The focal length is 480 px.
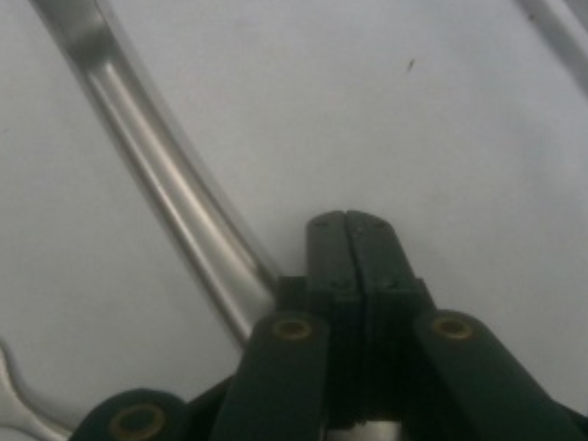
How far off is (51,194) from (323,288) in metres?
0.073

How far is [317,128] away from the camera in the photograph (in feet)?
0.384

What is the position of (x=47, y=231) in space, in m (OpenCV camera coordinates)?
(-0.056, 0.002, 0.108)

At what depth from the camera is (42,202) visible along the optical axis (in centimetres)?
10.9

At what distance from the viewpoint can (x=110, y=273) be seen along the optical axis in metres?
0.108

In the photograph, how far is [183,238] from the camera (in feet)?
0.363

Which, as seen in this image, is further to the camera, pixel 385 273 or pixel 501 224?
pixel 501 224

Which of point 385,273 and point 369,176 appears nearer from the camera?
point 385,273

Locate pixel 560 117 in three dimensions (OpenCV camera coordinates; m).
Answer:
(0.069, -0.027, 0.122)

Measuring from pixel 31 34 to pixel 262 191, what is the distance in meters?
0.068

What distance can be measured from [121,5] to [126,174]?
0.142 feet

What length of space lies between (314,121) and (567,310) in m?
0.077

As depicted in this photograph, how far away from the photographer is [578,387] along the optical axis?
0.112m

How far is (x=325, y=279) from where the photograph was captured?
0.238ft

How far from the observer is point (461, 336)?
0.203 ft

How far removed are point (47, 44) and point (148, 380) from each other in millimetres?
83

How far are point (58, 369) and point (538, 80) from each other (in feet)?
0.446

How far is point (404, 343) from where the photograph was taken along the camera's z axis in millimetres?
67

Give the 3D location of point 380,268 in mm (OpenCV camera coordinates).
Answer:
(14, 8, 74)

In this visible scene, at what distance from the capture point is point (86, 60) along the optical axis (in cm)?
11.5
